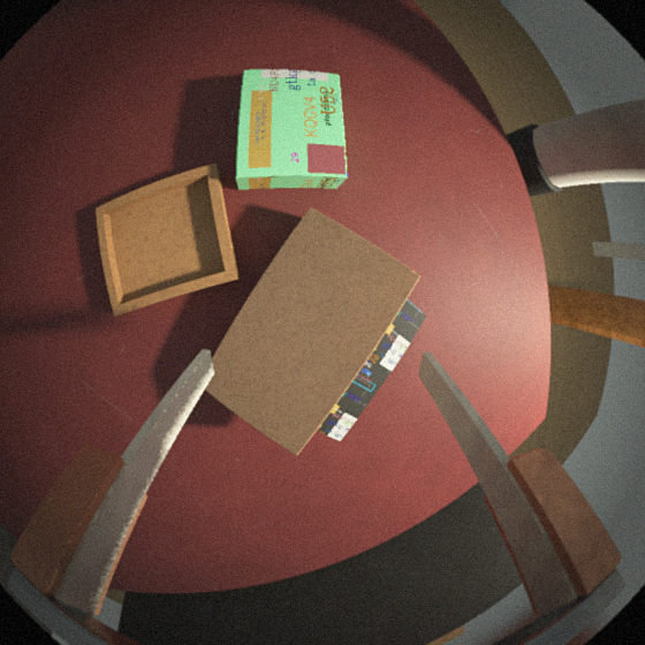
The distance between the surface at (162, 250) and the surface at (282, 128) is 10.2 cm.
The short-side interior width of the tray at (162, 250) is 6.1 cm.
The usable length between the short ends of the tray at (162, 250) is 7.4 cm.
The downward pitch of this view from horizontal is 73°.
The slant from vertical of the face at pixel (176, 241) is 90°.
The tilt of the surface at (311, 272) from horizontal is 21°.
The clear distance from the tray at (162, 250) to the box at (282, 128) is 1.1 cm.
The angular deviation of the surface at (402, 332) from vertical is 90°.
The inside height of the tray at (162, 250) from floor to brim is 0.8 cm.
